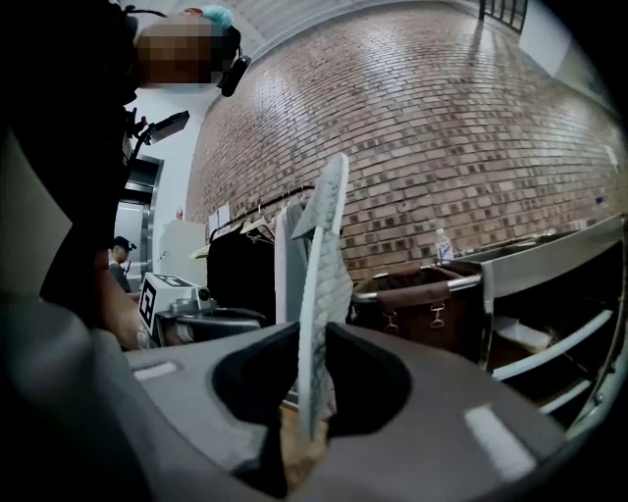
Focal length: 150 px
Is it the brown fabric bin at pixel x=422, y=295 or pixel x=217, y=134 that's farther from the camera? Pixel x=217, y=134 is the farther one.
